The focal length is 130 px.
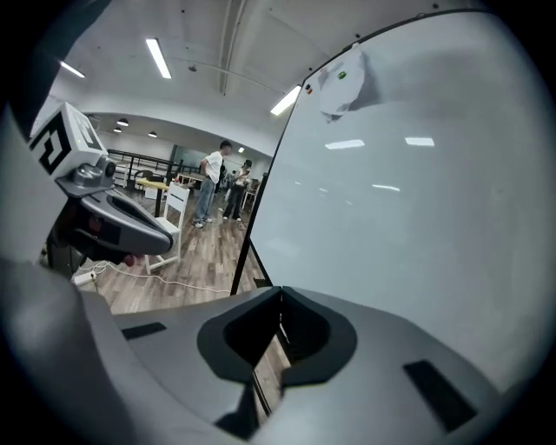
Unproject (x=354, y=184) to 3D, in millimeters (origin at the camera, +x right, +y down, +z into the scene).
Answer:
(125, -64, 204)

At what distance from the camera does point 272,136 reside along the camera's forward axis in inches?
132.39

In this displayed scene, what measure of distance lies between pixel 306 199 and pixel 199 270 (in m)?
1.51

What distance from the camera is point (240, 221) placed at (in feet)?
11.20

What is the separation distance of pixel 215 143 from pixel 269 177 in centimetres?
423.8

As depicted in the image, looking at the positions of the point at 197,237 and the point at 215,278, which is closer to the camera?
the point at 215,278

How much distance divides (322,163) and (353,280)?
24.9 centimetres

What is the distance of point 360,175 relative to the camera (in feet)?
0.64

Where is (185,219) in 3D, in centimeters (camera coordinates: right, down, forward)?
(-190.6, -5.0, 227.9)

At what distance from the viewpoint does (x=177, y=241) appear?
1.19 m

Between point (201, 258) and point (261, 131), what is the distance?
3489 millimetres

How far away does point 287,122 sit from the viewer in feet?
1.74

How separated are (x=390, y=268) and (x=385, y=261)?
0.01m

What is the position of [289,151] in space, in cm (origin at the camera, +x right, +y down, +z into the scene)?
(3.1, -25.6, 44.3)

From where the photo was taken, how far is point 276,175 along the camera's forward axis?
19.76 inches

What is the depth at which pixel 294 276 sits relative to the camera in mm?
294

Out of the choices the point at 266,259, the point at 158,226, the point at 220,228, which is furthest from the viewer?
the point at 220,228

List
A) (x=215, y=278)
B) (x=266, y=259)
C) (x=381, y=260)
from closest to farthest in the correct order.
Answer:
(x=381, y=260) < (x=266, y=259) < (x=215, y=278)

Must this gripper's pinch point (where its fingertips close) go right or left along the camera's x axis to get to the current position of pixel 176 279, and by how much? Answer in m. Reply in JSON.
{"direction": "left", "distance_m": 1.029}

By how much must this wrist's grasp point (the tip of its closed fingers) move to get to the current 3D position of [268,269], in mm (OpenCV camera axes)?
(-33, 102, 303)

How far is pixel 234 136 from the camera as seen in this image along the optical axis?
3068mm

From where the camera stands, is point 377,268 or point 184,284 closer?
point 377,268

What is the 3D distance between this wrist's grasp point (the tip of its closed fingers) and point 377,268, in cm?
14.2

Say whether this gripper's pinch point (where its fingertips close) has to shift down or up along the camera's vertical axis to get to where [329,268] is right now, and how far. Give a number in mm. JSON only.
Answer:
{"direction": "down", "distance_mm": 28}

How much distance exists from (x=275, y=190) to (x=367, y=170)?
1.105 feet

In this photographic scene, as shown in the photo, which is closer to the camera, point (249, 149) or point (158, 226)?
point (158, 226)

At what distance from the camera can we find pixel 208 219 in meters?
2.62
